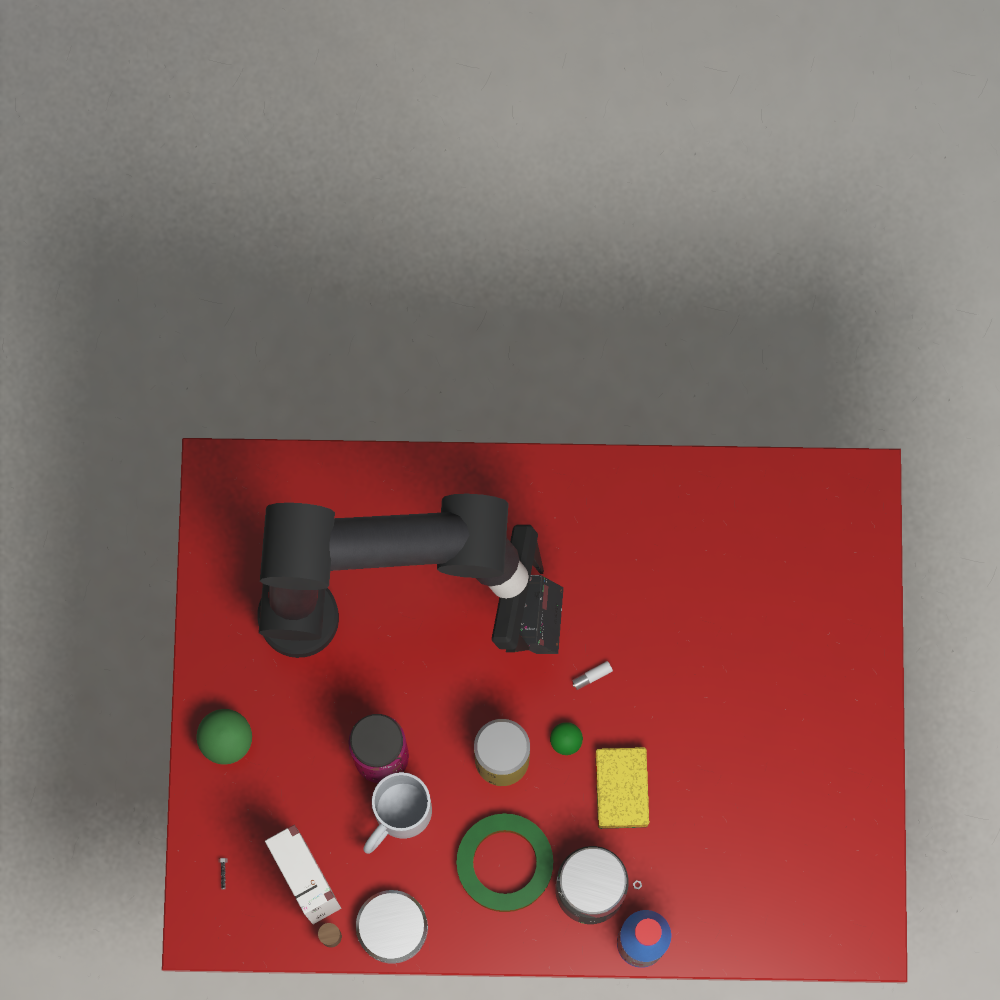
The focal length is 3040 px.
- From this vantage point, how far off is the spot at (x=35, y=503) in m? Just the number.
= 4.52
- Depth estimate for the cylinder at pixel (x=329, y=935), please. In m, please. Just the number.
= 3.59
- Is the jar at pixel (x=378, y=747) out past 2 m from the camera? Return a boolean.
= true
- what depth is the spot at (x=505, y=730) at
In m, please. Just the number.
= 3.57
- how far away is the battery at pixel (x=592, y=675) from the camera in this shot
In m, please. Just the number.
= 3.69
